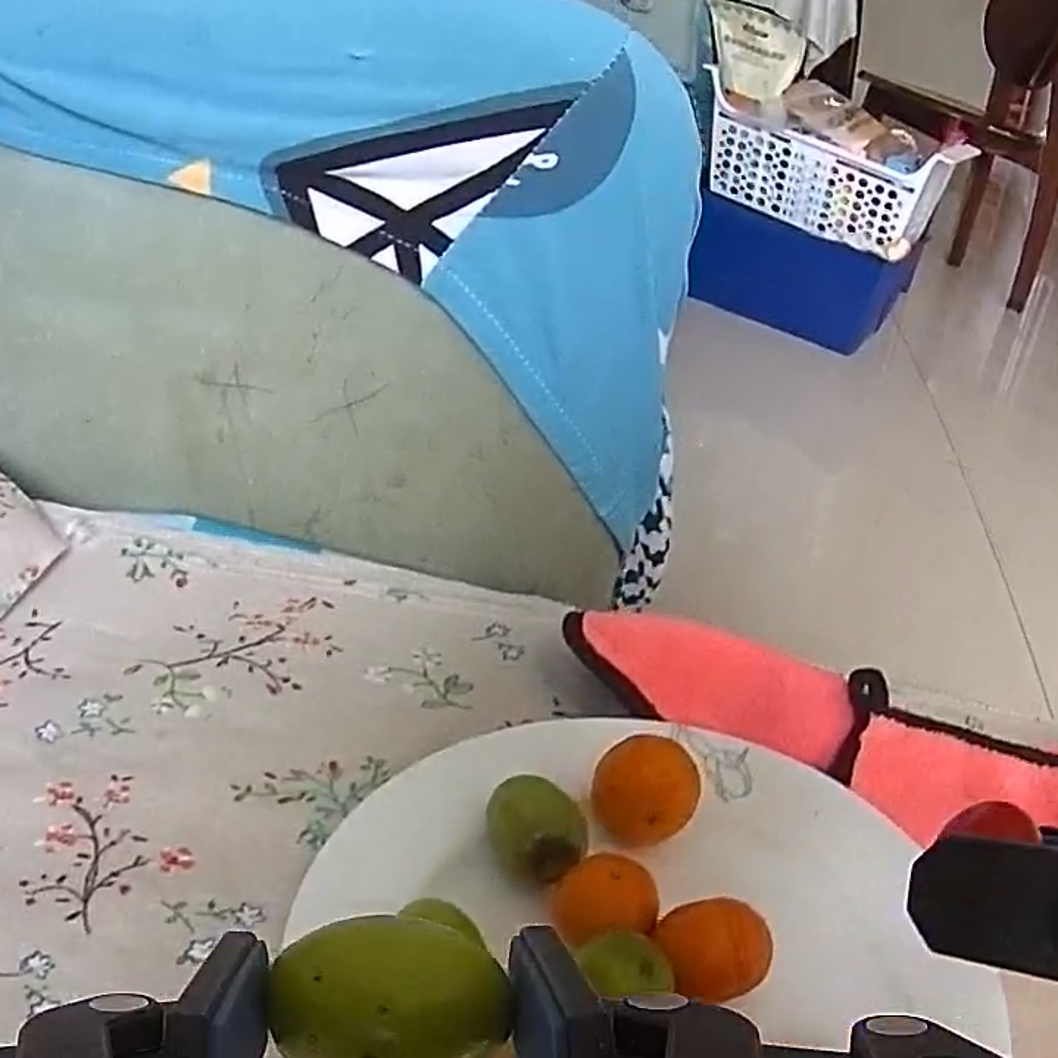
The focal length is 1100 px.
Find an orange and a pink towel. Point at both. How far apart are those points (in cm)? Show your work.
Orange: at (645, 787), depth ~ 31.7 cm
Pink towel: at (923, 774), depth ~ 34.0 cm
Difference across the image ~ 10.4 cm
Depth difference = 34.0 - 31.7 = 2.3 cm
Distance = sqrt(difference across the image**2 + depth difference**2) = sqrt(10.4**2 + 2.3**2) = 10.7 cm
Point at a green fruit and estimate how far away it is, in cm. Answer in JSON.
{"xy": [383, 1007], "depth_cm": 13.7}
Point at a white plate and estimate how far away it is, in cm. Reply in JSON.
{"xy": [783, 840], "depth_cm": 33.0}
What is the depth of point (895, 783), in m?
0.340
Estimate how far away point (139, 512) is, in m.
0.472
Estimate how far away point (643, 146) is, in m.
0.346
